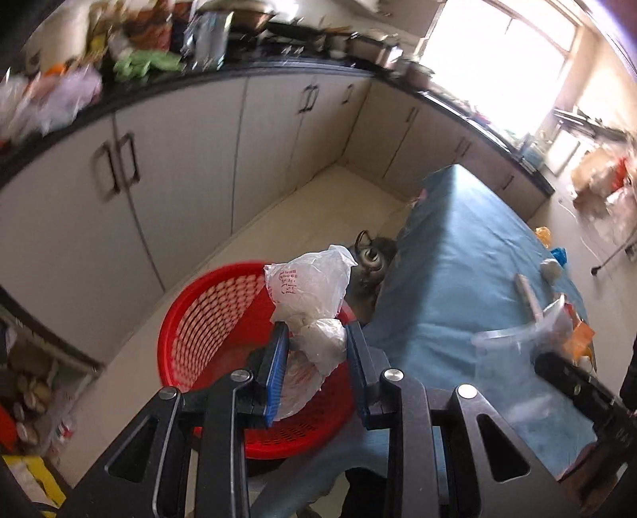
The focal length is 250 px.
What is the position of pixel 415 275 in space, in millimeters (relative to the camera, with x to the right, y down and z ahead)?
(125, 12, 293)

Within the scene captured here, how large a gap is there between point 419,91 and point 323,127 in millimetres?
773

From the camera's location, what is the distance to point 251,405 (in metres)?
0.07

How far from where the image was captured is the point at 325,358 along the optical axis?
0.11m

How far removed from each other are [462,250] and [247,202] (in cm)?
89.3

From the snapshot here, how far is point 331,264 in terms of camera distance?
0.13 m

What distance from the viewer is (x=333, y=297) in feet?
0.41

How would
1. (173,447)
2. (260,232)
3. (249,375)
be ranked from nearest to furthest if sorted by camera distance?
(173,447) < (249,375) < (260,232)

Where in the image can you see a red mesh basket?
(223, 319)

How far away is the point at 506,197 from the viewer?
4.096 ft

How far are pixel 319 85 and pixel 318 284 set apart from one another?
3.461 ft

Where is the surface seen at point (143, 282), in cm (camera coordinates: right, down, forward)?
(-55.8, 5.6, 64.4)

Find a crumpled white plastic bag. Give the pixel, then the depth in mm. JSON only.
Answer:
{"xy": [311, 287], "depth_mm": 122}

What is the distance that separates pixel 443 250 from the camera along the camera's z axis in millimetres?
285

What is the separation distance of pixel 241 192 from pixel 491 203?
85.4 cm

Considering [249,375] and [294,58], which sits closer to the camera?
[249,375]

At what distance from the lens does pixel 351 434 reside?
0.513ft

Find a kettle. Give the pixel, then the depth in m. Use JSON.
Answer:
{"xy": [368, 265], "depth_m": 1.024}

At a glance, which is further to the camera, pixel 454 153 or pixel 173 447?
pixel 454 153

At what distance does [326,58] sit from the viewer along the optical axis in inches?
37.45
